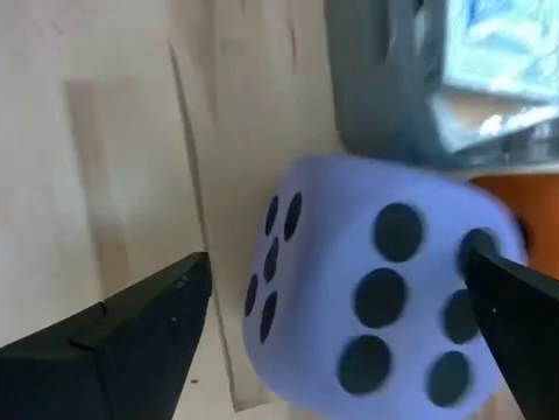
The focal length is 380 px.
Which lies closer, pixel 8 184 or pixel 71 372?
pixel 71 372

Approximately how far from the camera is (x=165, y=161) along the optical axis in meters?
0.17

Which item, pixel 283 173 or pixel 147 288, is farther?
pixel 283 173

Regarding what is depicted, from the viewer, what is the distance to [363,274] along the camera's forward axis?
0.11 metres

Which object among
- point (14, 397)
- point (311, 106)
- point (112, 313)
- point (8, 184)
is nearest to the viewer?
point (14, 397)

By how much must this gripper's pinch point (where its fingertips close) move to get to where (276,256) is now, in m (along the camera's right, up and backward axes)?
(-0.020, 0.001, -0.034)

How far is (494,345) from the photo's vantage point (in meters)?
0.10

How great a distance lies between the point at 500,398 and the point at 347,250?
186 millimetres

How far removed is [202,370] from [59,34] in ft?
0.52

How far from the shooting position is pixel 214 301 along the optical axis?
183 mm

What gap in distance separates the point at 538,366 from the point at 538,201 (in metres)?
0.09

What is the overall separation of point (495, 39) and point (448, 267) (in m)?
0.12

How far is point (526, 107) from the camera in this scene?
0.569 ft

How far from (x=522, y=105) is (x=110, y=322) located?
191 mm

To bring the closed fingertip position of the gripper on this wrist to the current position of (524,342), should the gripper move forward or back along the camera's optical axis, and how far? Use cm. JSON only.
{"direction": "back", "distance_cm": 2.4}

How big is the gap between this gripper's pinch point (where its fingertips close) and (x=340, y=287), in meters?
0.005

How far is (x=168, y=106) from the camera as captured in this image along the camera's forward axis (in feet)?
0.57

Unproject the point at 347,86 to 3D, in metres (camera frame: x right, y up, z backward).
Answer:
(0.031, 0.056, -0.171)

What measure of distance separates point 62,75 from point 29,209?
0.186 feet

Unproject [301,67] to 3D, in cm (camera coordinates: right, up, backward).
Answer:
(1.1, 7.0, -18.7)

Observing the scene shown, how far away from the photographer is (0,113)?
0.16 m

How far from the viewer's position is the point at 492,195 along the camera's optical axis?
0.16m

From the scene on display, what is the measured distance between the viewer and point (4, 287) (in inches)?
6.39

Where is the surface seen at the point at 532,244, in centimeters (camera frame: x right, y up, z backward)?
(9.8, -1.3, -13.9)

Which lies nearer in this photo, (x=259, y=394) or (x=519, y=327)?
(x=519, y=327)

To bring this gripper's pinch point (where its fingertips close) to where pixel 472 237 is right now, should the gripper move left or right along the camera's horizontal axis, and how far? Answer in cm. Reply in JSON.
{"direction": "right", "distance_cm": 4.0}

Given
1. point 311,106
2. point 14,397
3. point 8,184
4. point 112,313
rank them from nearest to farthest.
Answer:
1. point 14,397
2. point 112,313
3. point 8,184
4. point 311,106
